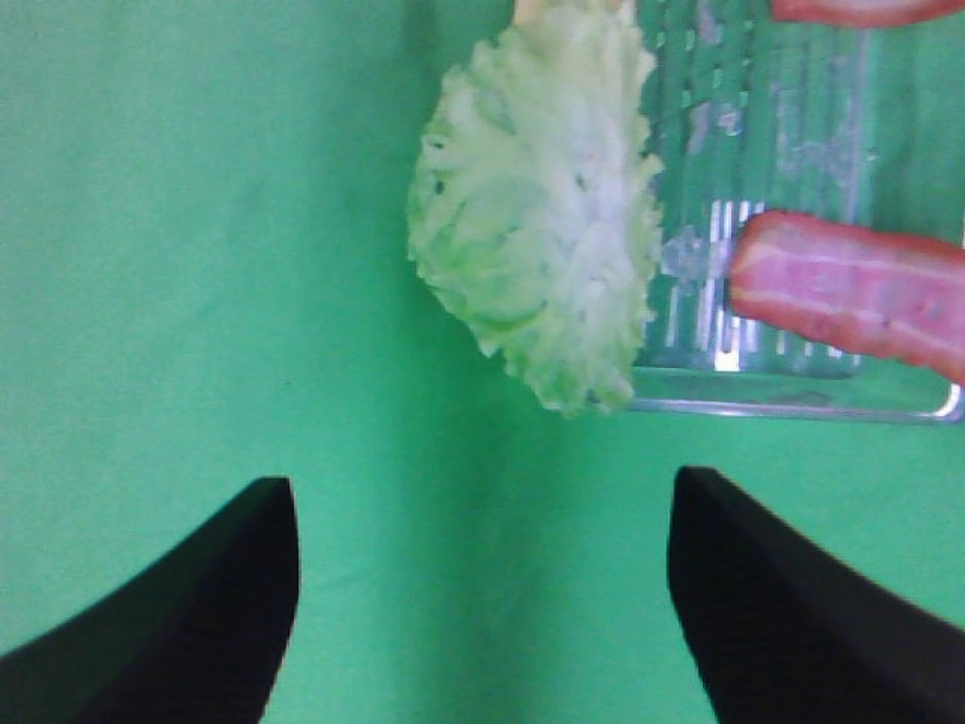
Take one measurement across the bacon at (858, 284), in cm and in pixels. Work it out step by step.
True span ≈ 4.3 cm
Opposite edges: (840, 349), (874, 231)
Span in the image = √((874 - 840)² + (349 - 231)²) = 123 px
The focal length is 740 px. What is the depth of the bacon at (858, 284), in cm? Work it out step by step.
Depth = focal length × true span / span in the image = 740 × 4.3 / 123 = 25.9 cm
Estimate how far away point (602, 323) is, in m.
0.219
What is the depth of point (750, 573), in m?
0.092
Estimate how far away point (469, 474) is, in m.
0.269
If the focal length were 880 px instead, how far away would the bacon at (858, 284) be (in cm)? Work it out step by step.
Depth = focal length × true span / span in the image = 880 × 4.3 / 123 = 30.8 cm
